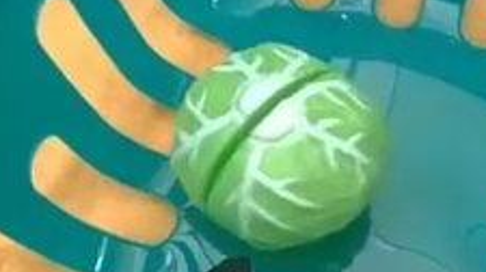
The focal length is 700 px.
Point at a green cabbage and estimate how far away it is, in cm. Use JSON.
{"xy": [279, 143], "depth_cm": 14.5}
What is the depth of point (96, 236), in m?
0.18
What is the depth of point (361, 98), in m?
0.16
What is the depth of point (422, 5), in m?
0.21
